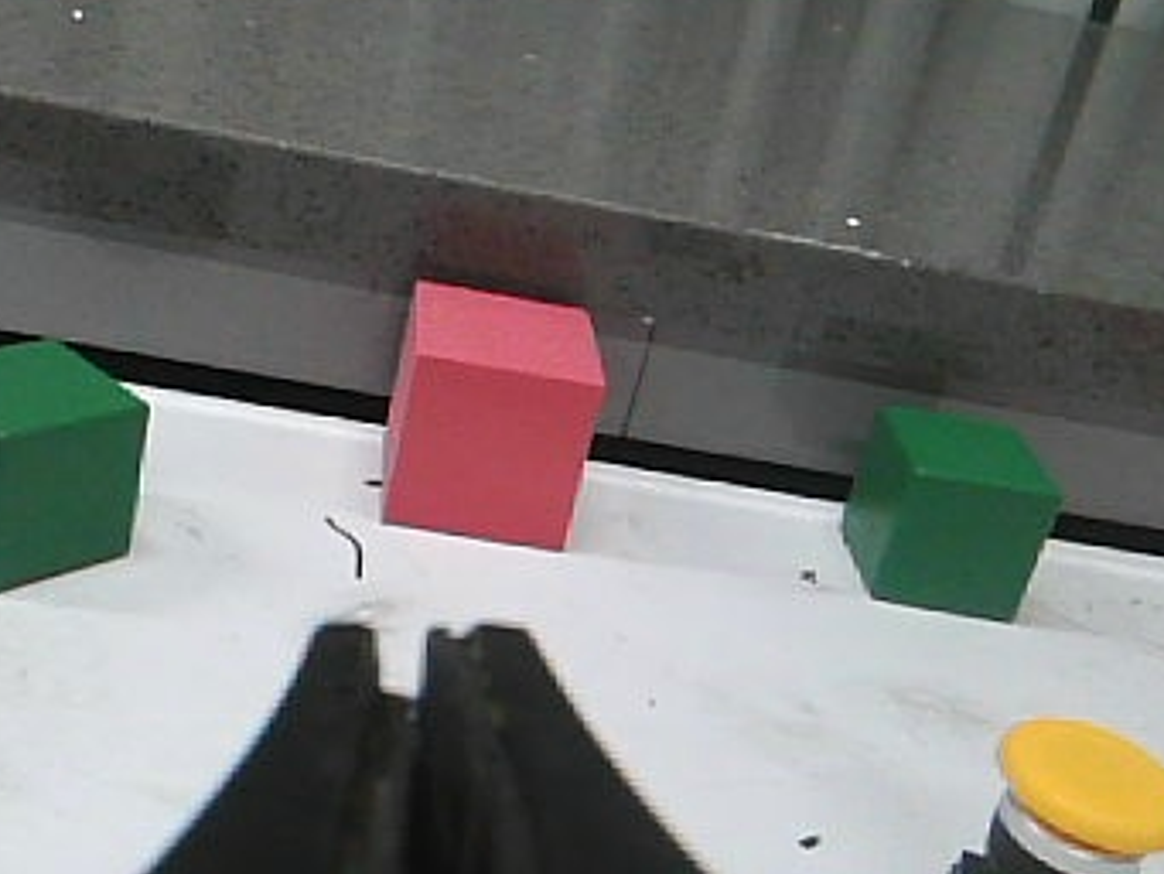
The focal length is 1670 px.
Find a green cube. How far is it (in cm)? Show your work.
Position in the image: (22, 438)
Edge pixels: (22, 346), (22, 582)
Size in the image = 582 - 346 = 236 px
Physical size ~ 6.7 cm
Depth = focal length * physical size / size in the image = 1670 * 6.7 / 236 = 47.4 cm
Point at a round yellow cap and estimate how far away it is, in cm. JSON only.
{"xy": [1076, 773], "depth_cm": 34.0}
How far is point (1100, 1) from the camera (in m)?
1.18
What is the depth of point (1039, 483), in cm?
53.3
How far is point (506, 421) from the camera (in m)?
0.51
